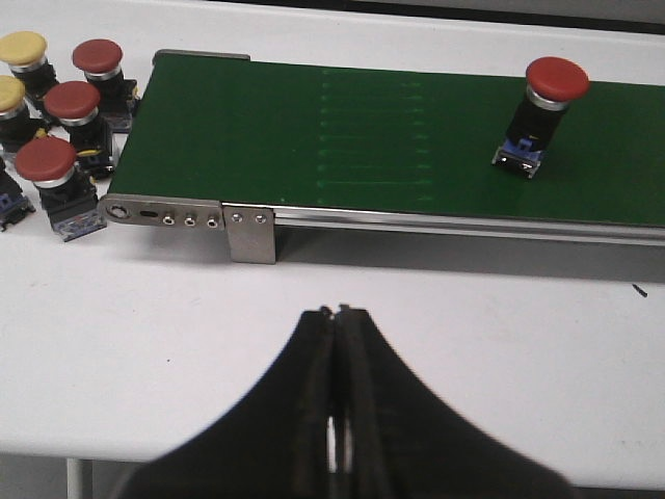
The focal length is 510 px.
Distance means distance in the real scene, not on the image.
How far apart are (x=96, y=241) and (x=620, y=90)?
1.442 ft

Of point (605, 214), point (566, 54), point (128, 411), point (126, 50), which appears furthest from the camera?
point (566, 54)

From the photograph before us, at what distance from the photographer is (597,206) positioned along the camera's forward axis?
350mm

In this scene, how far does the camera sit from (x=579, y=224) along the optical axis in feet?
1.126

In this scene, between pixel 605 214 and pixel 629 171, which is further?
pixel 629 171

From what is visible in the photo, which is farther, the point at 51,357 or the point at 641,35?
the point at 641,35

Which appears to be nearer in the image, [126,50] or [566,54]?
[126,50]

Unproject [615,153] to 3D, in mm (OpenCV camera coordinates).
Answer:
(210, -54, 382)

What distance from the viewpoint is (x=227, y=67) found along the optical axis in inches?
16.38

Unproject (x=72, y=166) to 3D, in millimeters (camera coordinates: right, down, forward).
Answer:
(-177, -40, 347)

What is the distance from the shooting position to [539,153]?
0.349 meters

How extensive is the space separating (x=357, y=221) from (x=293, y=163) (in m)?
0.063

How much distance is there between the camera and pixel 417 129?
1.269 ft

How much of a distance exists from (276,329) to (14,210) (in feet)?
0.725

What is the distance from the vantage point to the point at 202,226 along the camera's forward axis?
0.343 metres

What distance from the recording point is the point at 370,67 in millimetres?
539

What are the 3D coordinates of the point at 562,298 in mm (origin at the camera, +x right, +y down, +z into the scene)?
(173, 55, 388)

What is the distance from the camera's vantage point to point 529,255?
409 mm

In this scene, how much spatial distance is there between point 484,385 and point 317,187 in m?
0.175

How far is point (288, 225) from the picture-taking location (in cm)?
35.0

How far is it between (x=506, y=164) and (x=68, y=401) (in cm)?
33.1

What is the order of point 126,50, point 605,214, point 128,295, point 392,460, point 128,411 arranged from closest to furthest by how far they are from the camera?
point 392,460, point 128,411, point 605,214, point 128,295, point 126,50

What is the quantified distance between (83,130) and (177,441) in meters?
0.236
